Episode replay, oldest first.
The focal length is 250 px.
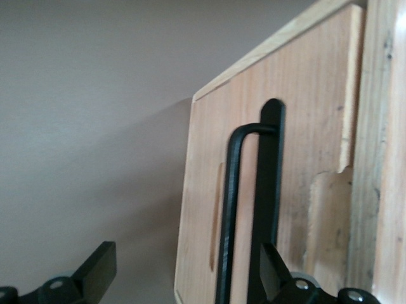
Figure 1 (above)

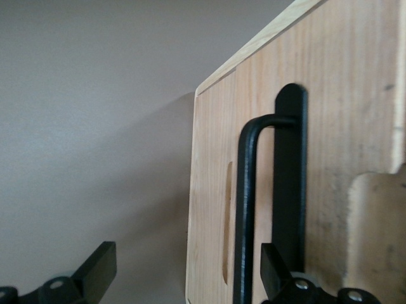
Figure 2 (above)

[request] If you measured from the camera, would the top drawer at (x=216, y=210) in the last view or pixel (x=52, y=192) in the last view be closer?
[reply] The top drawer at (x=216, y=210) in the last view
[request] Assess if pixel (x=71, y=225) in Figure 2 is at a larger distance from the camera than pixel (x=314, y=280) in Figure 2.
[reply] Yes
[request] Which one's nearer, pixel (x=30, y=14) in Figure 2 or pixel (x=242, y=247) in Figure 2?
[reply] Pixel (x=242, y=247) in Figure 2
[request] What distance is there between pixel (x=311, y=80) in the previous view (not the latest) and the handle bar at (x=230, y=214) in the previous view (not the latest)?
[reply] Roughly 0.102 m
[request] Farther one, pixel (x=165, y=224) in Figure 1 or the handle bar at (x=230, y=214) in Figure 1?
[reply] Pixel (x=165, y=224) in Figure 1
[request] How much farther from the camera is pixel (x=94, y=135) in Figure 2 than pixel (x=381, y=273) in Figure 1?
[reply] 0.226 m
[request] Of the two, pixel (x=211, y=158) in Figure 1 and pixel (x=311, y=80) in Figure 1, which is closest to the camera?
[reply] Pixel (x=311, y=80) in Figure 1
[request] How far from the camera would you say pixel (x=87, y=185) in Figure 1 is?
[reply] Roughly 0.365 m
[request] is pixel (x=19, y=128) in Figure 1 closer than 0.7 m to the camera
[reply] Yes
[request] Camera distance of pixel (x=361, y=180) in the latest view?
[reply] Roughly 0.110 m
